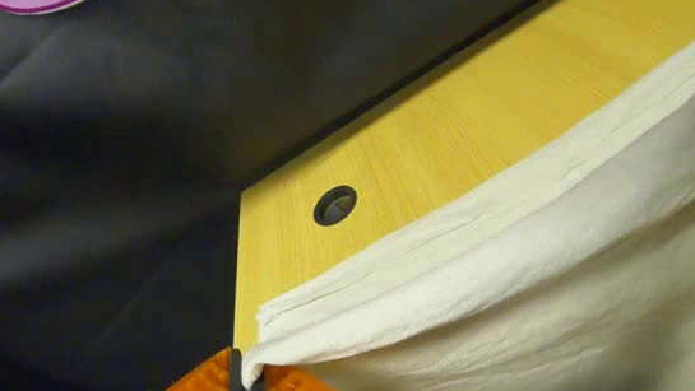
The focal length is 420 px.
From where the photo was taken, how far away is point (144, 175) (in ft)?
1.612

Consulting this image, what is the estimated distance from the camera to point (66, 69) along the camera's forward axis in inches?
14.07

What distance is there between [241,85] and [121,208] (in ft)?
0.846

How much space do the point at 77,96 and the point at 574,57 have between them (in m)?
0.578

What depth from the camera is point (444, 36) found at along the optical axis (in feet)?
1.633

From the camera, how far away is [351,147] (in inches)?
20.33

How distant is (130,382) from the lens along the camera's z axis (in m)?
0.624

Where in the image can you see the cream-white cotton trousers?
(585,245)

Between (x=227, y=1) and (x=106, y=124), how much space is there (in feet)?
0.737

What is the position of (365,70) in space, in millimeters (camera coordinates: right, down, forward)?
(28, -181, 506)

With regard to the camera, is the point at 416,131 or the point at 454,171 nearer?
the point at 454,171

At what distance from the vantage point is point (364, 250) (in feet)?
1.217

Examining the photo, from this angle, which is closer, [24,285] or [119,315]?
[24,285]

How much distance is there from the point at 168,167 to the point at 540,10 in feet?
1.872

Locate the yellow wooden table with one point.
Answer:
(458, 129)

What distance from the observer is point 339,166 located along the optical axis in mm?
505

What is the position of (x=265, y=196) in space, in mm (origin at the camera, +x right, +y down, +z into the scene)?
(-111, 2, 549)

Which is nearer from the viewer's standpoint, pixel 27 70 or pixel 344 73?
pixel 27 70

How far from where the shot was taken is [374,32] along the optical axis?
46.8 cm
